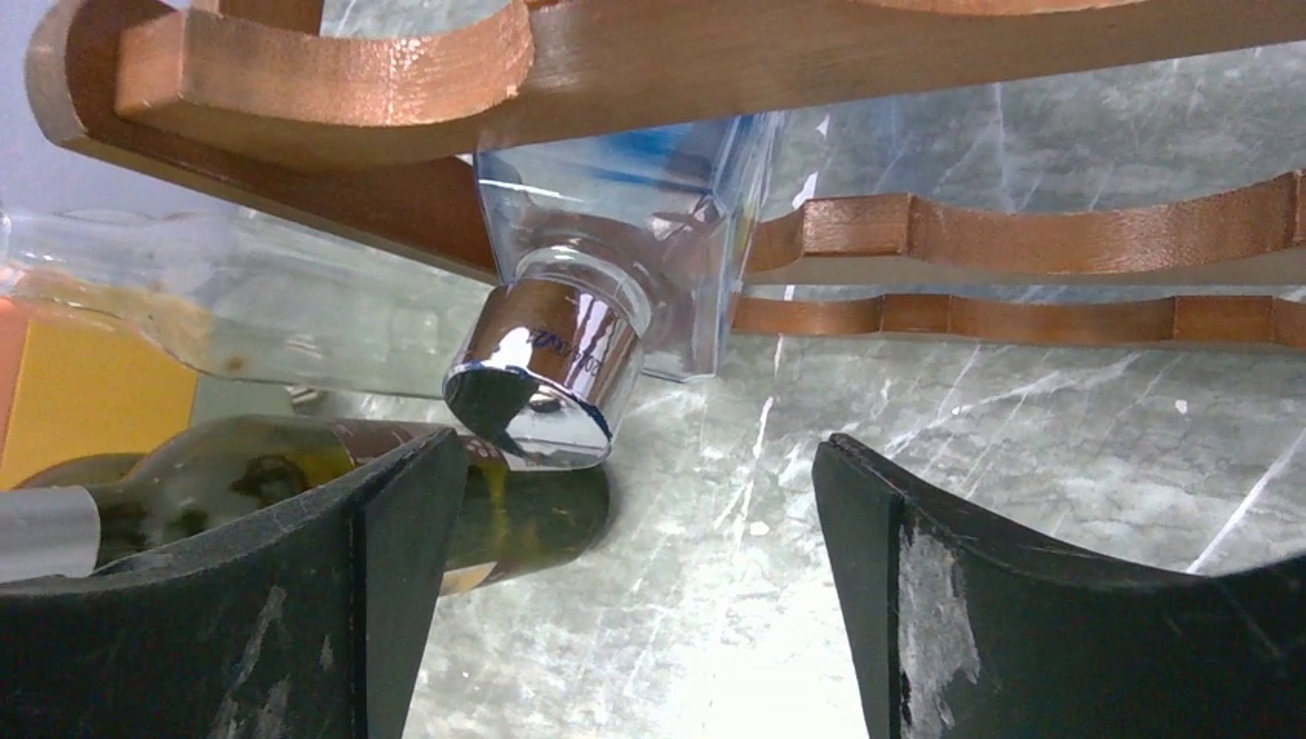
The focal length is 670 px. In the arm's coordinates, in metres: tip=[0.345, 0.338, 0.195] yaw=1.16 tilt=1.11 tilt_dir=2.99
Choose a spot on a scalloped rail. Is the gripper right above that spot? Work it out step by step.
Scalloped rail: pixel (310, 103)
Going straight down, the gripper lands at: (639, 450)
Gap right in the picture ≈ -0.024 m
Gap up in the picture ≈ 0.054 m
Picture right, in the arm's axes = (cos(yaw), sin(yaw)) = (cos(1.16), sin(1.16)) = (0.399, 0.917)
Picture up, in the arm's axes = (-sin(yaw), cos(yaw)) = (-0.917, 0.399)
Move = gap right × picture right + gap up × picture up = -0.024 × (0.399, 0.917) + 0.054 × (-0.917, 0.399) = (-0.059, 0.000) m
Goal = tip + move = (0.345, 0.338) + (-0.059, 0.000) = (0.286, 0.338) m
Distance to move = √((-0.059)² + 0.000²) = 0.059 m
Lined up (within 0.02 m)? 0.059 ≥ 0.02, so no
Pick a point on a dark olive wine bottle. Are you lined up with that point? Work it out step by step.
Dark olive wine bottle: pixel (237, 462)
Going straight down, the gripper lands at: (639, 450)
Gap right in the picture ≈ -0.137 m
Gap up in the picture ≈ -0.001 m
Picture right, in the arm's axes = (cos(yaw), sin(yaw)) = (cos(1.16), sin(1.16)) = (0.399, 0.917)
Picture up, in the arm's axes = (-sin(yaw), cos(yaw)) = (-0.917, 0.399)
Move = gap right × picture right + gap up × picture up = -0.137 × (0.399, 0.917) + (-0.001) × (-0.917, 0.399) = (-0.054, -0.126) m
Goal = tip + move = (0.345, 0.338) + (-0.054, -0.126) = (0.291, 0.212) m
Distance to move = √((-0.054)² + (-0.126)²) = 0.137 m
Lined up (within 0.02 m)? 0.137 ≥ 0.02, so no
